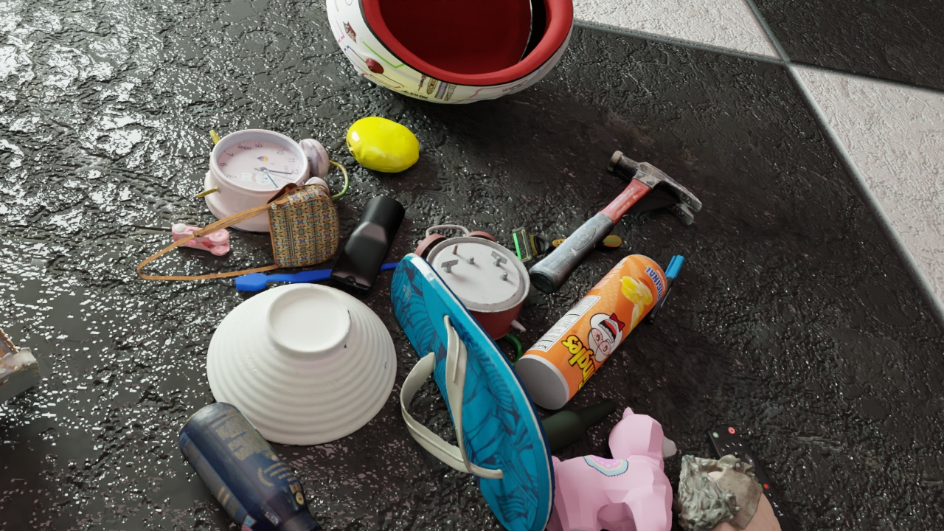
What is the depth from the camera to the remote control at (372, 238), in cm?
74.8
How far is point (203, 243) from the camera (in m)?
0.68
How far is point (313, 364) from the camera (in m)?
0.59
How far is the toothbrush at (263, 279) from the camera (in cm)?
71.8
